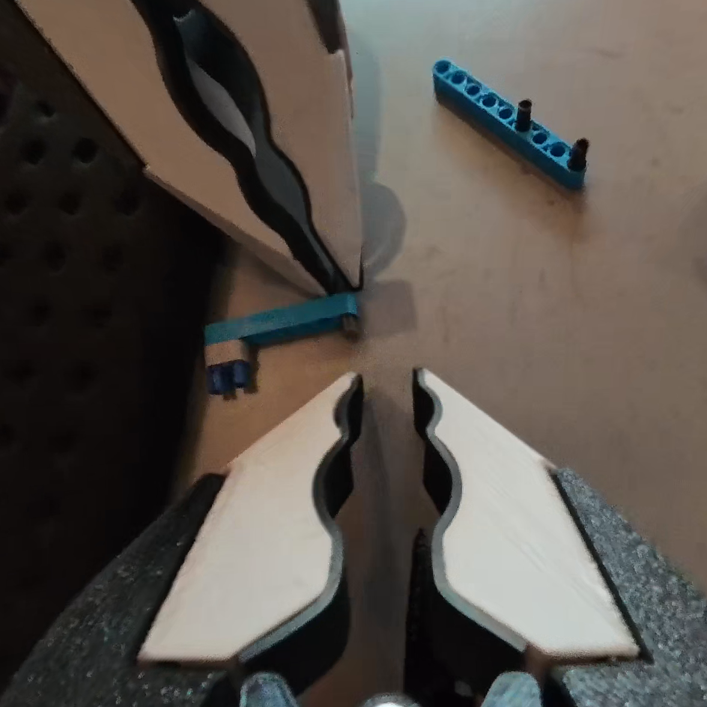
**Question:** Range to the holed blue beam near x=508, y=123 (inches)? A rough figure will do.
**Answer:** 7 inches

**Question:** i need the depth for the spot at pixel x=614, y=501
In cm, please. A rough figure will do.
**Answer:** 13 centimetres

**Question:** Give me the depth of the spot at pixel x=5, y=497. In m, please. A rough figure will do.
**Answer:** 0.16 metres

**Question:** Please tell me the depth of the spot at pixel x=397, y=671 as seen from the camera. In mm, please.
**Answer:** 127 millimetres

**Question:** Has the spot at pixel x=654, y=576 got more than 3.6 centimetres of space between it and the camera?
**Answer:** Yes

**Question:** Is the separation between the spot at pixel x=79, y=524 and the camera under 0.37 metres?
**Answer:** Yes

